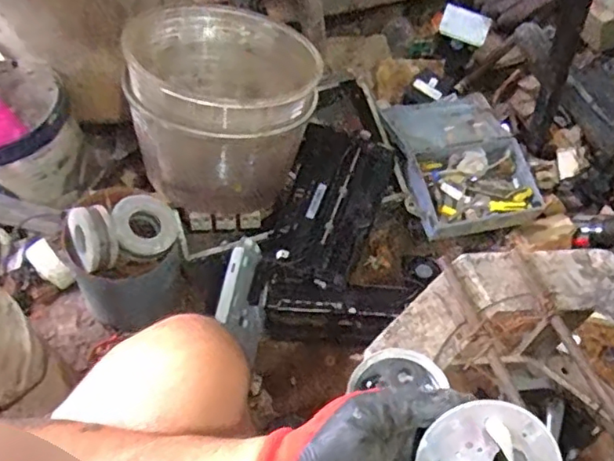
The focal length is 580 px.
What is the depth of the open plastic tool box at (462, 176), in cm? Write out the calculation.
Endpoints: (444, 98), (490, 232)
Physical span ~ 26.2 cm
Span in pixels = sqrt((490 - 444)**2 + (232 - 98)**2) = 142 px
Distance from the camera = focal length * physical span / span in pixels = 580 * 26.2 / 142 = 107.0 cm
